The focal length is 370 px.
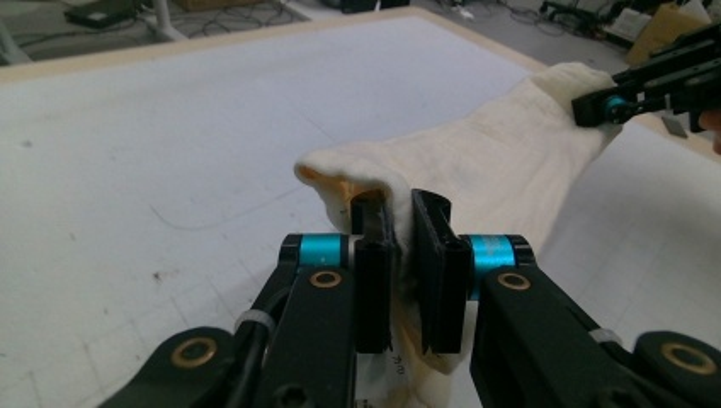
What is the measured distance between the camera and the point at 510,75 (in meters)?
0.462

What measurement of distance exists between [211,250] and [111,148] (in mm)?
124

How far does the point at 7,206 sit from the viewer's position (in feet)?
0.707

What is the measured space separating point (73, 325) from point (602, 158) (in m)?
0.424

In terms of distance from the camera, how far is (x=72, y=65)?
0.346 metres

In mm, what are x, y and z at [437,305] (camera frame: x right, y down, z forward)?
(17, 22, 82)

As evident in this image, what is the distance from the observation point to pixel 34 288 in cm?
18.3

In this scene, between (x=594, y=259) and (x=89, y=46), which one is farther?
(x=89, y=46)

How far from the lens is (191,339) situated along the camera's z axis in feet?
0.185

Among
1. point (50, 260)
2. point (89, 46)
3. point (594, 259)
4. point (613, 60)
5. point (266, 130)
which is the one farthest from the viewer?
point (613, 60)

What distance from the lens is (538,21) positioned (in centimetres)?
296.0

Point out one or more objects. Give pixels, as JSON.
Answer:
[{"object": "fabric", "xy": [475, 160]}]

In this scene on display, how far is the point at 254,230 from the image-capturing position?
0.229 m

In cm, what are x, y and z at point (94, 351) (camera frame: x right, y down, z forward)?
(-12.2, 6.7, 16.7)

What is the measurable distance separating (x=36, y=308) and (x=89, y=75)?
0.776 ft

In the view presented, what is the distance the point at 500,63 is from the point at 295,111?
1.013 ft

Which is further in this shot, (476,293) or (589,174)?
(589,174)

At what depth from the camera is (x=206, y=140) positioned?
0.285 meters
